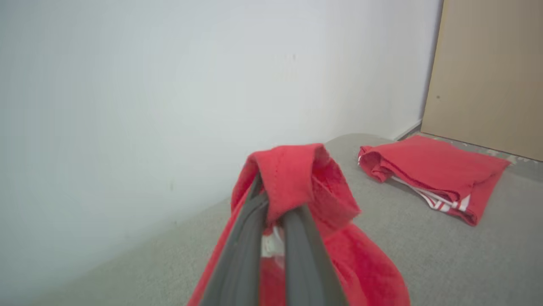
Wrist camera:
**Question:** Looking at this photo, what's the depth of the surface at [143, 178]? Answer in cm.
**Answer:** 41.1

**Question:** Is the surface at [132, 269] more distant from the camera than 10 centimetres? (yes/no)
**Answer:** Yes

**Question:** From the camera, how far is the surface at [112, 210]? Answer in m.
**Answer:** 0.393

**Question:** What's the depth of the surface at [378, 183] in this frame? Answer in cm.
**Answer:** 37.6

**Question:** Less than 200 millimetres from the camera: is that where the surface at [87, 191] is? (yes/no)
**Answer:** No

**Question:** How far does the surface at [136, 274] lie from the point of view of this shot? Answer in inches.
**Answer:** 10.1

